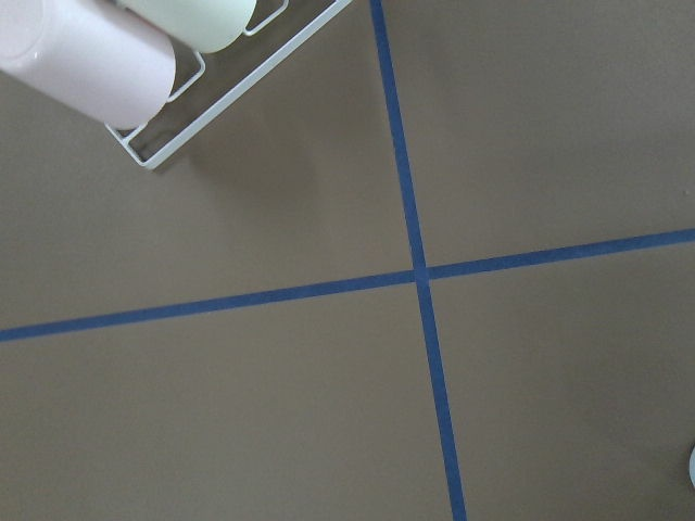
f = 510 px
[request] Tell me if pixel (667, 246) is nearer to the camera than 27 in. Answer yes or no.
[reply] yes
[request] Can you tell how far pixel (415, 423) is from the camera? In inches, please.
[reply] 15.0 in.
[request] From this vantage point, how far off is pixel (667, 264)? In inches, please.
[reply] 14.8 in.
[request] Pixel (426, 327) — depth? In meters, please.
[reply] I'd estimate 0.386 m.
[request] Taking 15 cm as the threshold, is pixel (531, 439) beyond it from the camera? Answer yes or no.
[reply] yes
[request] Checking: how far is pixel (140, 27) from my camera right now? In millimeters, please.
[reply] Its depth is about 307 mm.
